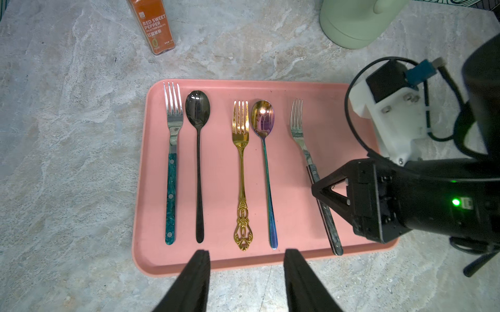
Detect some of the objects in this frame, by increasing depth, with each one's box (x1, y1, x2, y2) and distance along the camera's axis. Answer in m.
gold fork: [232, 101, 253, 251]; 0.242 m
black spoon: [185, 90, 210, 243]; 0.269 m
iridescent spoon: [250, 100, 278, 250]; 0.276 m
pink tray: [132, 79, 397, 277]; 0.300 m
light green container: [320, 0, 409, 49]; 0.331 m

